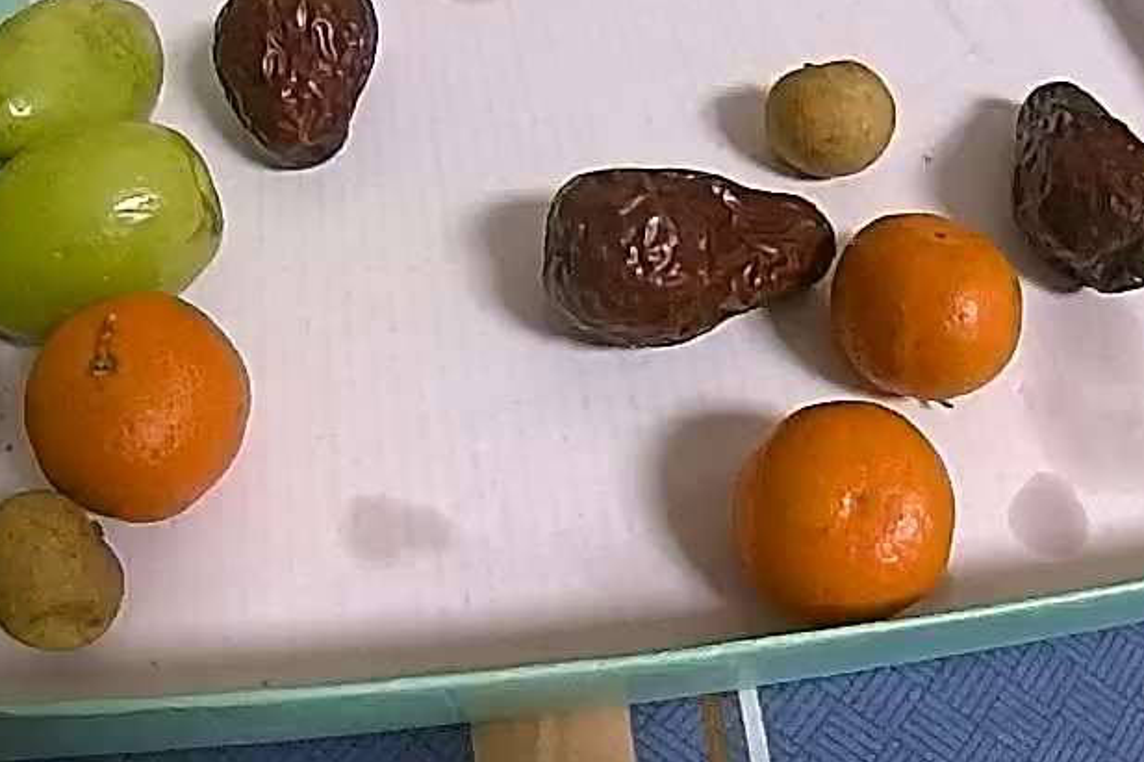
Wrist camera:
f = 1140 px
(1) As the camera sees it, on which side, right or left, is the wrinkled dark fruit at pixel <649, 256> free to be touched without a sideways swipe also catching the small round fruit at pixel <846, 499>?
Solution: Left.
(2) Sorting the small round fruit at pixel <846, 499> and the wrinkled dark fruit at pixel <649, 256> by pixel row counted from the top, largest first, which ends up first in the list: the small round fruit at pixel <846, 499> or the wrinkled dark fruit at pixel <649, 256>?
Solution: The small round fruit.
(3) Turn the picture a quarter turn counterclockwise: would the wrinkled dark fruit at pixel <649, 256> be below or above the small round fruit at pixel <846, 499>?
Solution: Below.
